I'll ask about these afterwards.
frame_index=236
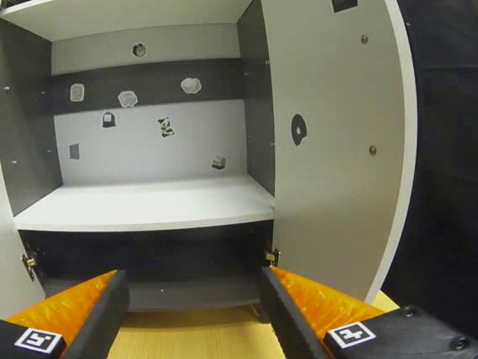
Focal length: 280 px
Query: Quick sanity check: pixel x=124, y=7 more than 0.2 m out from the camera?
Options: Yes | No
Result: Yes
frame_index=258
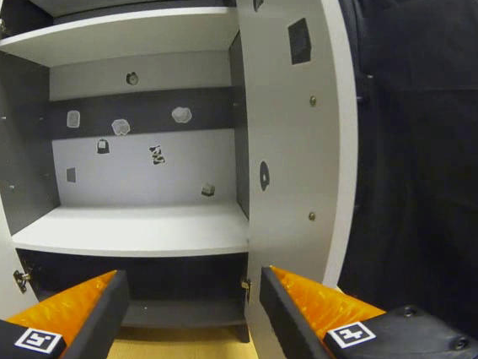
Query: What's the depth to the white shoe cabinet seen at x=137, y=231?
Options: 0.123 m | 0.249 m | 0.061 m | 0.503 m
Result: 0.503 m
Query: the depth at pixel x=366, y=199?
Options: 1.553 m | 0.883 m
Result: 0.883 m
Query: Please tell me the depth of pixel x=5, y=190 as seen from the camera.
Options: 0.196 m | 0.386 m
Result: 0.386 m
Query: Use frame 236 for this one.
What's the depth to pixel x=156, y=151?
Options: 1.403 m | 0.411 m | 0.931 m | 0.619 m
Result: 0.619 m
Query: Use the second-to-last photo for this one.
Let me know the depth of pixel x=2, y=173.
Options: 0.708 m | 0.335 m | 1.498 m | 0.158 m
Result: 0.335 m
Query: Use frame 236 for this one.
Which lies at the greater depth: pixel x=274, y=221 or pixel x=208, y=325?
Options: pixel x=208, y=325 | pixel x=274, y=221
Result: pixel x=208, y=325
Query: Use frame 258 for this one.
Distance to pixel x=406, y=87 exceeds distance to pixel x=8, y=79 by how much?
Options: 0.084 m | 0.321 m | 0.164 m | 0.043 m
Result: 0.321 m
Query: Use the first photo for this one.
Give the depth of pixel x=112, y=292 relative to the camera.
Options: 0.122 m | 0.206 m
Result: 0.122 m
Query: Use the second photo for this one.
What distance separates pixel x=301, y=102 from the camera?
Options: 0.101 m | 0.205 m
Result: 0.205 m
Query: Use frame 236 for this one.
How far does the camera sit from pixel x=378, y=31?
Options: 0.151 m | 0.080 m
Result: 0.151 m
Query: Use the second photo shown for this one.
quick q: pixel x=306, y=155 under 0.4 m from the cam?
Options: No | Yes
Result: Yes
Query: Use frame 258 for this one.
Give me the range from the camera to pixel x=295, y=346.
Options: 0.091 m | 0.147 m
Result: 0.091 m
